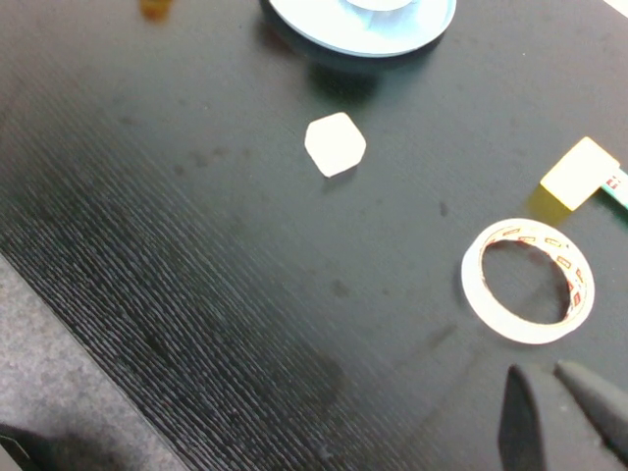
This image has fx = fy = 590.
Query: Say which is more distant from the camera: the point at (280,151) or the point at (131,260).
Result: The point at (280,151).
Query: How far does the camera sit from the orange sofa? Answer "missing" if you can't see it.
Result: missing
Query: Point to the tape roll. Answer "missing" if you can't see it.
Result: (529,281)
